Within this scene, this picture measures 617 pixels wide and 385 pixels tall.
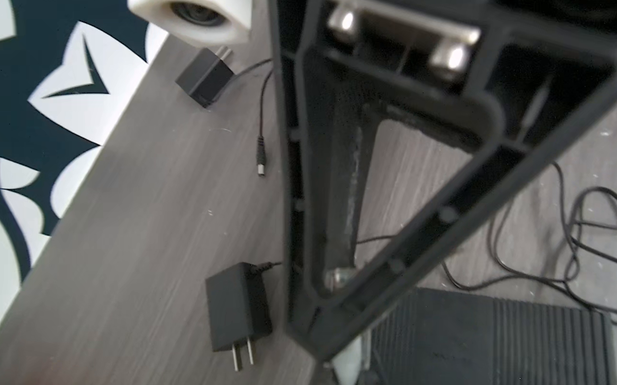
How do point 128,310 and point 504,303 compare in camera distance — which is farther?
point 128,310

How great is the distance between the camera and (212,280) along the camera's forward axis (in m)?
0.25

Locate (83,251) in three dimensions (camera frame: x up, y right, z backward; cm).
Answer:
(-5.9, -24.2, -38.3)

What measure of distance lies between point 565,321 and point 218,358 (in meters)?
0.23

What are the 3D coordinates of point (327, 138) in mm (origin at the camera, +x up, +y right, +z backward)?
(12, 5, -77)

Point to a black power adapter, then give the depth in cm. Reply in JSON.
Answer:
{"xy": [239, 305], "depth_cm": 23.5}

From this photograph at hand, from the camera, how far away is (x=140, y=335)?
0.30 metres

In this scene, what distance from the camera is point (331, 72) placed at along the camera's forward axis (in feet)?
0.24

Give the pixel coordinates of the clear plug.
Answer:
(347,367)

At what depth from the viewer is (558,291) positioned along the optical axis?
0.557 feet

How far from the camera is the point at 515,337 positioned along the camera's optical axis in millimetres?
153

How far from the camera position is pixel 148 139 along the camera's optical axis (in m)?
0.40

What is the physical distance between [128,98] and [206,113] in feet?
0.55

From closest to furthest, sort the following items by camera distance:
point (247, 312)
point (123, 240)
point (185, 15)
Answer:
1. point (185, 15)
2. point (247, 312)
3. point (123, 240)

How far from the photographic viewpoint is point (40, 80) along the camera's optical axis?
408 mm

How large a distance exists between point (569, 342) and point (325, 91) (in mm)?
164

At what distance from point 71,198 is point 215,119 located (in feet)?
0.80

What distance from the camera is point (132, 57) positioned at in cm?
46.7

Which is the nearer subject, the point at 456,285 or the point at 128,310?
the point at 456,285
